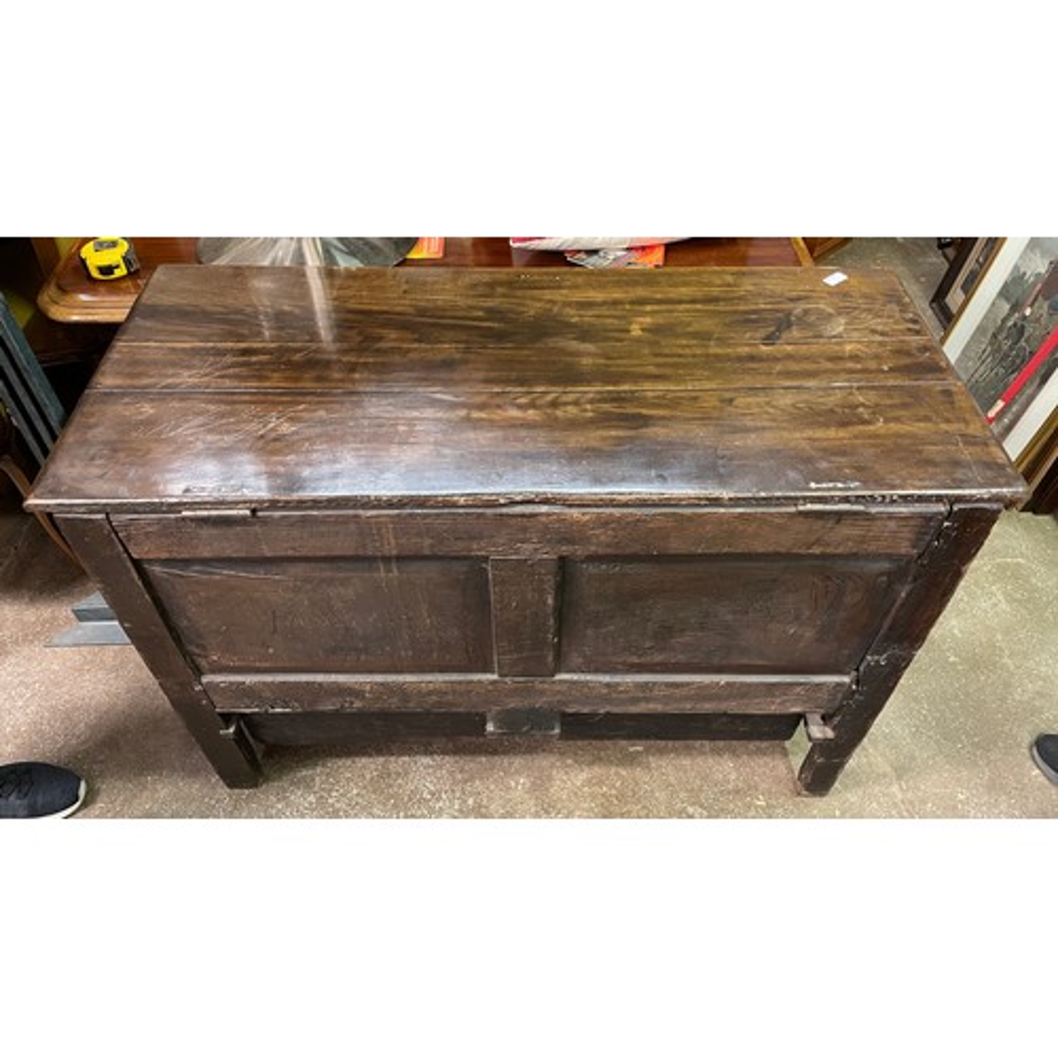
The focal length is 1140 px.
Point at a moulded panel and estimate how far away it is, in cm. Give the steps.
Position in the image: (329, 614)
Edge pixels: (163, 610), (489, 618)
Apparent span = √((489 − 163)² + (618 − 610)²) = 326 px
True span ≈ 41.9 cm
Depth = focal length × true span ÷ apparent span = 1140 × 41.9 ÷ 326 = 146.5 cm
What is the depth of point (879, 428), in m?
1.371
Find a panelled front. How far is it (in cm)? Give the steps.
Position in the image: (532, 606)
Edge pixels: (163, 606), (894, 599)
Apparent span = √((894 − 163)² + (606 − 599)²) = 731 px
True span ≈ 92.7 cm
Depth = focal length × true span ÷ apparent span = 1140 × 92.7 ÷ 731 = 144.6 cm
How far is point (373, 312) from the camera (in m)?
1.524
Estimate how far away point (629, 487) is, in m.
1.304
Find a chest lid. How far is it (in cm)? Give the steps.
Position in the image: (521, 392)
Edge pixels: (81, 400), (961, 392)
Apparent span = √((961 − 81)² + (400 − 392)²) = 880 px
True span ≈ 109.0 cm
Depth = focal length × true span ÷ apparent span = 1140 × 109.0 ÷ 880 = 141.2 cm
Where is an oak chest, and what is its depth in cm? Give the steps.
Position in the image: (530, 504)
Edge pixels: (39, 504), (1020, 496)
Apparent span = √((1020 − 39)² + (504 − 496)²) = 981 px
True span ≈ 123.1 cm
Depth = focal length × true span ÷ apparent span = 1140 × 123.1 ÷ 981 = 143.1 cm
